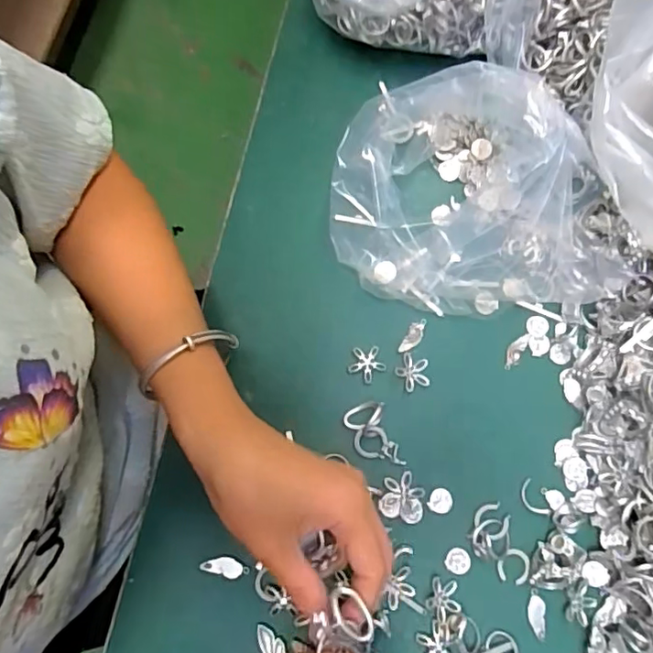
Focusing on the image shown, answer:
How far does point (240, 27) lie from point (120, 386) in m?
1.03

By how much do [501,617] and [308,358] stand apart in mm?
204

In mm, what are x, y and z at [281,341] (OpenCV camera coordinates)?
(-30, 9, 390)

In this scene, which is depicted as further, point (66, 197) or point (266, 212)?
point (266, 212)

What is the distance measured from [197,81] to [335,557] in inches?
46.15

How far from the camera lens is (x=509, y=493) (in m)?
0.37

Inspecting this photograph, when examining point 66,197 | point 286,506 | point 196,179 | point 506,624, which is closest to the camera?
point 286,506

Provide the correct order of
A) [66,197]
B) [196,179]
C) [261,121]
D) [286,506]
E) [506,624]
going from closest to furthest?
[286,506] → [66,197] → [506,624] → [261,121] → [196,179]

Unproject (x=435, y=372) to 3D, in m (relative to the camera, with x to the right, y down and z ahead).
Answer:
(0.076, 0.030, 0.386)

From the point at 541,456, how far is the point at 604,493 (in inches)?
1.65

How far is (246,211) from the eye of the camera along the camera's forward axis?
1.329ft

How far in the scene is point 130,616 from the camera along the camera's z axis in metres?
0.36

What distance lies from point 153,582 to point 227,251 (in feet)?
0.72

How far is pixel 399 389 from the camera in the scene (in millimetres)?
383

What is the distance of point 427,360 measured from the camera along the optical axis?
15.21 inches

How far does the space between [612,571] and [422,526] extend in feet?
0.38

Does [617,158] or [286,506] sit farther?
[617,158]

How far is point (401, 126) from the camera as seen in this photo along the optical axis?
0.41 metres

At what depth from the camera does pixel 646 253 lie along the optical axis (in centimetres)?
35.6

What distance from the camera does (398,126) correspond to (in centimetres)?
41.3

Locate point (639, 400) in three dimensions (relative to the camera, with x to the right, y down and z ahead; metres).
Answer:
(0.202, 0.046, 0.358)

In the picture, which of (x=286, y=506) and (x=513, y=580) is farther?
(x=513, y=580)

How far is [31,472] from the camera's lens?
233mm
